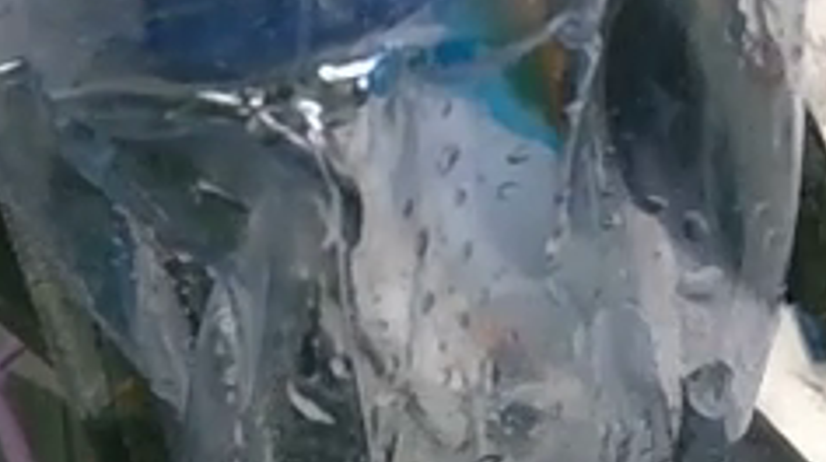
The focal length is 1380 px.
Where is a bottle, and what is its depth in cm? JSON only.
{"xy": [376, 71], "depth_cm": 8.7}
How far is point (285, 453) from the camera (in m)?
0.09
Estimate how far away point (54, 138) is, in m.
0.09
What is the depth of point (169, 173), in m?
0.09
